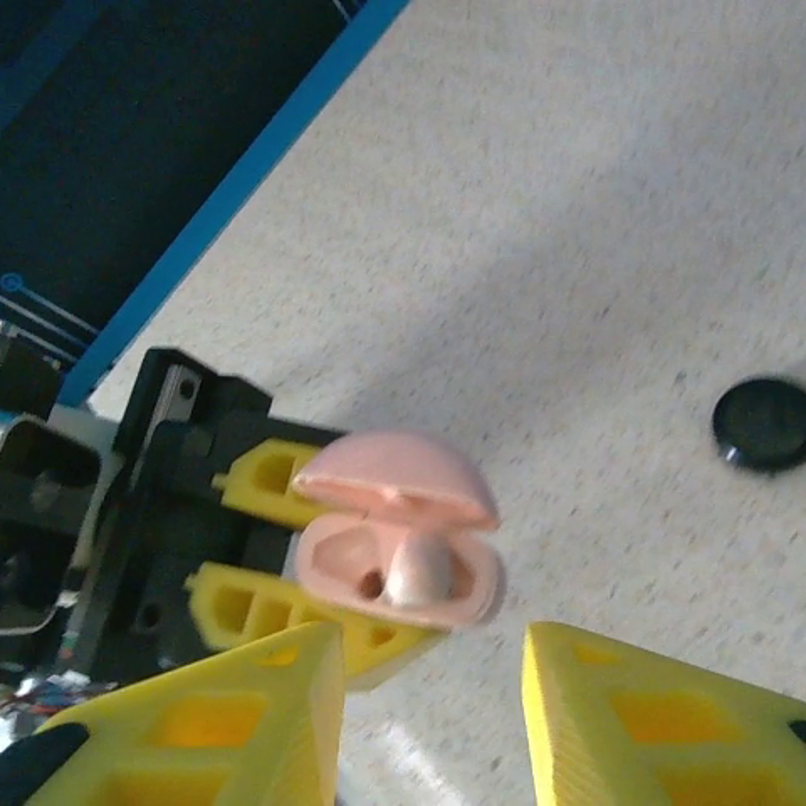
If the arm picks up objects in order from the left of the image to the right, which does it grab first, the pale earbud @ column 422, row 563 or the round black puck?
A) the round black puck
B) the pale earbud
Answer:
B)
If you had to nudge the round black puck into the gripper's reach, which direction, right or left, in the camera frame would you nudge it?
A) right
B) left
Answer:
B)
After exchanging the positions of the round black puck and the pale earbud @ column 422, row 563, would the camera see the pale earbud @ column 422, row 563 as the nearer of the two?
A) yes
B) no
Answer:
B)
In a depth image where larger numbers mean farther from the camera, which would have the larger value, the pale earbud @ column 422, row 563 or the round black puck?
A) the round black puck
B) the pale earbud
Answer:
A)
